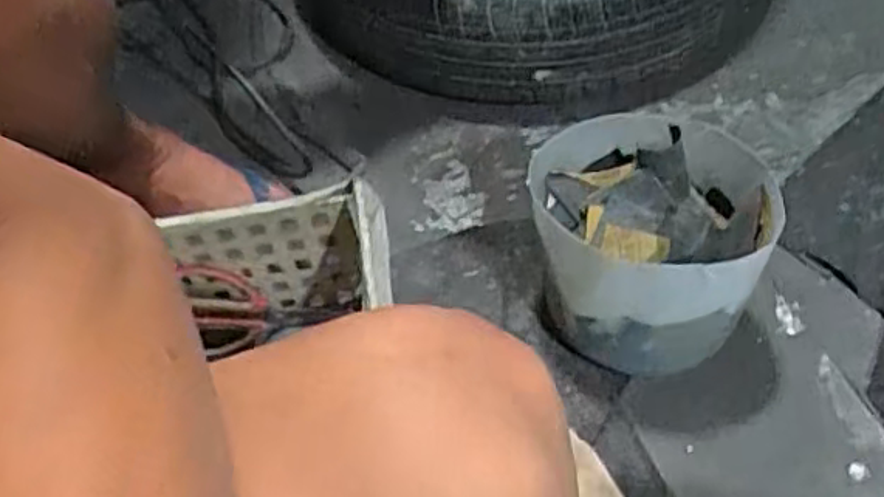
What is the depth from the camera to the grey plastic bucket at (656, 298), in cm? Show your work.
Edge pixels: (651, 113), (651, 376)
Physical size parallel to the image plane ≈ 19.8 cm
Apparent size = 376 - 113 = 263 px
Focal length ≈ 870 px
Depth = focal length * physical size / apparent size = 870 * 19.8 / 263 = 65.5 cm
